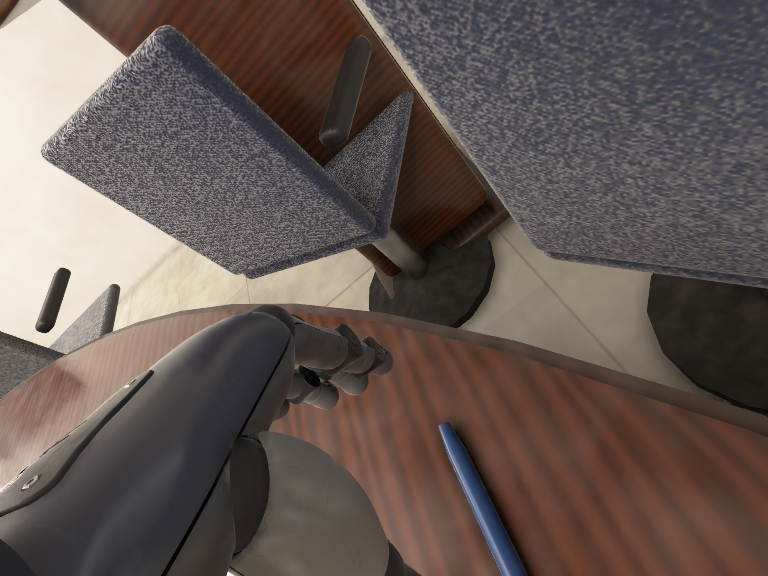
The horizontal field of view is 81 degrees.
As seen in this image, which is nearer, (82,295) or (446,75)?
(446,75)

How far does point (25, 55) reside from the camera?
2048mm

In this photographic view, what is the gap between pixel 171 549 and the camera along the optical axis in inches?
2.72

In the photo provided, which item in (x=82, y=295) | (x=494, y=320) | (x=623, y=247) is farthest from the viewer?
(x=82, y=295)

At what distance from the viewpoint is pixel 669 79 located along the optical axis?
290 millimetres

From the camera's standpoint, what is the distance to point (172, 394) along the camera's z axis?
0.092 m

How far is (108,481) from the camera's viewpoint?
7.2cm

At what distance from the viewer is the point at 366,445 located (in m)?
0.327

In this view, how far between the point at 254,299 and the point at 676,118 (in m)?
1.855

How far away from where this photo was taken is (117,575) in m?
0.063

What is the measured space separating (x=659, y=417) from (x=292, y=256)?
81.6 cm

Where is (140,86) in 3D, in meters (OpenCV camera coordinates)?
(-0.336, -0.278, 0.620)

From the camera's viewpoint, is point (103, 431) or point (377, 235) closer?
point (103, 431)

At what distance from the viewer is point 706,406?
0.736ft

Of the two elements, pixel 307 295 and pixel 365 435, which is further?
pixel 307 295

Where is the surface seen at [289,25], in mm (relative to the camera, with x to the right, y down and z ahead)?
(-187, -520, 889)

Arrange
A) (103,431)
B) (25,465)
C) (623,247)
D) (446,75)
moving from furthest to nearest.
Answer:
(25,465) → (623,247) → (446,75) → (103,431)

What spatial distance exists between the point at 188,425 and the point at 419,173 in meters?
1.167

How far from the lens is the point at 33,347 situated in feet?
4.123

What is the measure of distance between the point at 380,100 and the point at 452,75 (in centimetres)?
71.3

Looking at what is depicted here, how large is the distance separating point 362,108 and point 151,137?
0.493 m

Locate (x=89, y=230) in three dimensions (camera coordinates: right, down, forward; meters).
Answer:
(-1.733, -0.338, 2.641)

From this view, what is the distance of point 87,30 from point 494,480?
2.633 meters
